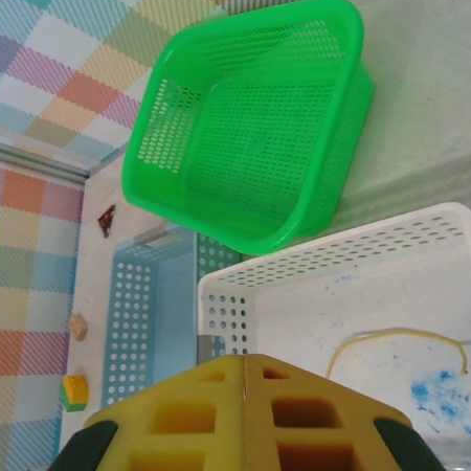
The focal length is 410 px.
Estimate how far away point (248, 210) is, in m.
0.55
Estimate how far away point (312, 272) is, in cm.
44.3
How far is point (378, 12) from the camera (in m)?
0.47
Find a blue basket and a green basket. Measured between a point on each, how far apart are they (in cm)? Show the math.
Blue basket: pixel (157, 269), depth ≈ 66.7 cm
Green basket: pixel (258, 98), depth ≈ 58.7 cm
Offset across the image ≈ 29.9 cm
Depth offset = 66.7 - 58.7 = 8.0 cm
Straight-line distance = √(offset across the image² + depth offset²) = √(29.9² + 8.0²) = 31.0 cm
